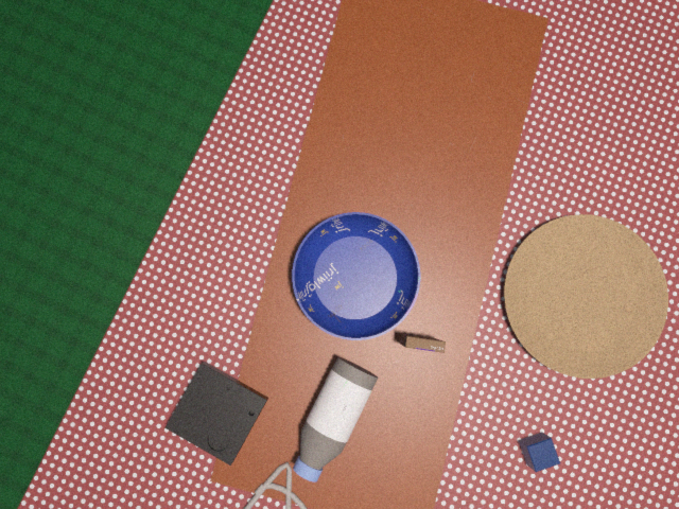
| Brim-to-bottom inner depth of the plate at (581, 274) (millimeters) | 12 mm |
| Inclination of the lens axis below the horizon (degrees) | 85° |
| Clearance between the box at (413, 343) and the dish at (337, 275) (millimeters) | 14 mm |
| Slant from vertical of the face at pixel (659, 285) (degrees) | 64° |
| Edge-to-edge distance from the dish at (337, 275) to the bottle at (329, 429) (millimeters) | 23 mm |
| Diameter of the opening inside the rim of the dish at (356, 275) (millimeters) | 135 mm |
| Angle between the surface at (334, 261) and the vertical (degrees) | 90° |
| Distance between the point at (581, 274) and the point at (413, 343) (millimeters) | 227 mm |
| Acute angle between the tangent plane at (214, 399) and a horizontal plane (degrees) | 0° |
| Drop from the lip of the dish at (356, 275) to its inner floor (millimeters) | 42 mm |
